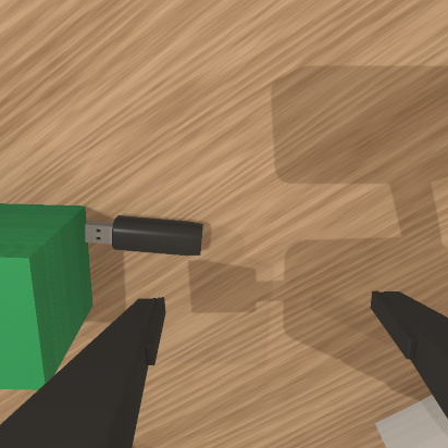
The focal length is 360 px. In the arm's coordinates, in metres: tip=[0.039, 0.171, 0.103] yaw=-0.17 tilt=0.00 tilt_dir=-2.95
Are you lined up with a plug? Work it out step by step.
Plug: at (147, 235)
Going straight down, the gripper lands at: (254, 250)
Gap right in the image ≈ -0.045 m
Gap up in the image ≈ 0.014 m
Image right, in the arm's axes = (cos(yaw), sin(yaw)) = (cos(-0.17), sin(-0.17)) = (0.986, -0.169)
Image up, in the arm's axes = (-sin(yaw), cos(yaw)) = (0.169, 0.986)
Move = gap right × image right + gap up × image up = -0.045 × (0.986, -0.169) + 0.014 × (0.169, 0.986) = (-0.042, 0.021) m
Target = tip + move = (0.039, 0.171) + (-0.042, 0.021) = (-0.003, 0.192) m
Distance to move = √((-0.042)² + 0.021²) = 0.047 m
Lined up (within 0.02 m)? 0.047 ≥ 0.02, so no
